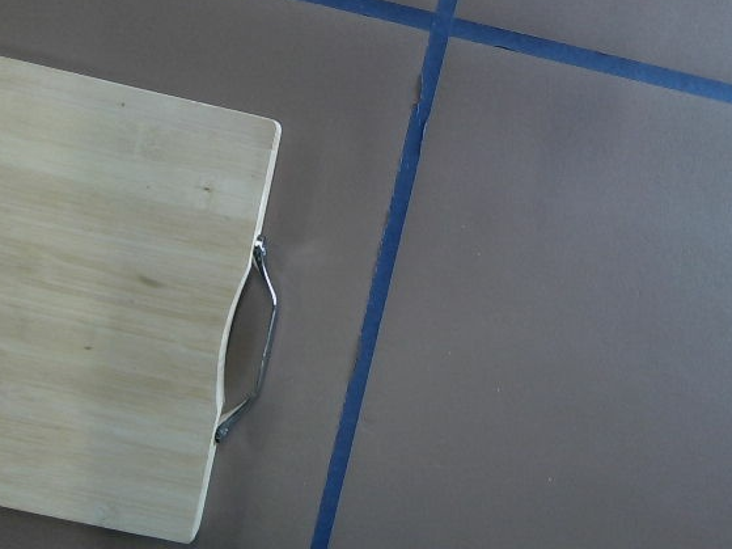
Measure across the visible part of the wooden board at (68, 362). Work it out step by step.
Actual span ≈ 24.1 cm
Opposite edges: (37, 511), (126, 87)
Span in the image = sqrt((126 - 37)^2 + (511 - 87)^2) = 433 px
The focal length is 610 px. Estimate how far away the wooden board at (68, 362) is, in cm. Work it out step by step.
Depth = focal length * actual span / span in the image = 610 * 24.1 / 433 = 34.0 cm
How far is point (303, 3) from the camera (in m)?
0.330
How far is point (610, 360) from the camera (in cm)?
35.1
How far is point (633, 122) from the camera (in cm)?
34.1
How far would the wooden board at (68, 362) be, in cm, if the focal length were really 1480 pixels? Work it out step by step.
Depth = focal length * actual span / span in the image = 1480 * 24.1 / 433 = 82.4 cm
